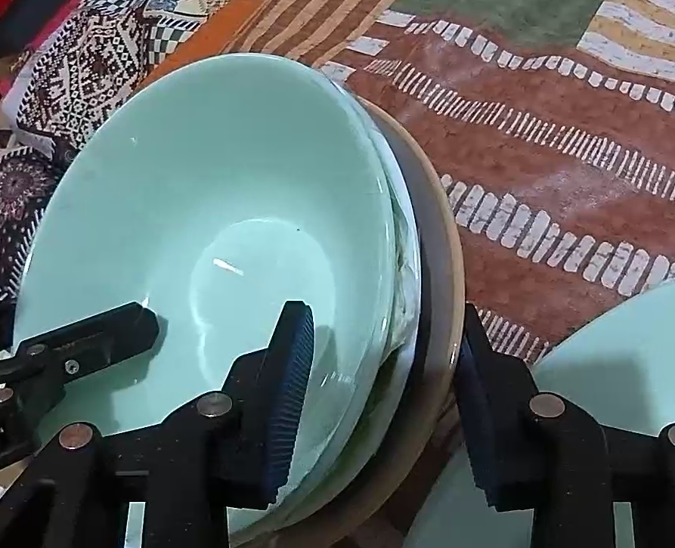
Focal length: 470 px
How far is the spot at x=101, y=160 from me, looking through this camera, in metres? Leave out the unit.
0.156
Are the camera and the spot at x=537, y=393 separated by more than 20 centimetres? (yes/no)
no
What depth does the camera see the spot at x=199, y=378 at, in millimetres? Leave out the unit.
155
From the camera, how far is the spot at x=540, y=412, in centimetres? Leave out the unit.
7.6
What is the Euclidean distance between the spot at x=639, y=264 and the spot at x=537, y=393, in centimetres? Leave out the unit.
6.8
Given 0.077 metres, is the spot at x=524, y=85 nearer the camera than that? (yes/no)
no
